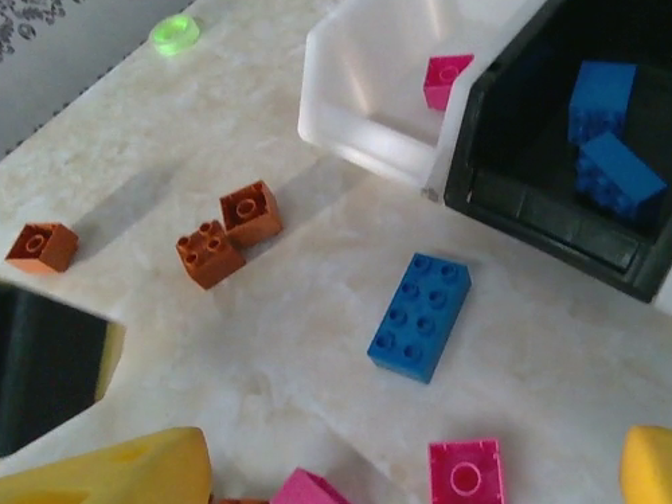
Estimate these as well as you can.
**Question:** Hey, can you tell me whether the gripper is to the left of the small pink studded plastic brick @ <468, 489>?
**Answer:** Yes

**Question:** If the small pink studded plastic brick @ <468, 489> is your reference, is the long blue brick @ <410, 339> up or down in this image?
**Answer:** Up

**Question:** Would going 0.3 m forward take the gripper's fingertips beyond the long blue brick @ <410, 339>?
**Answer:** Yes

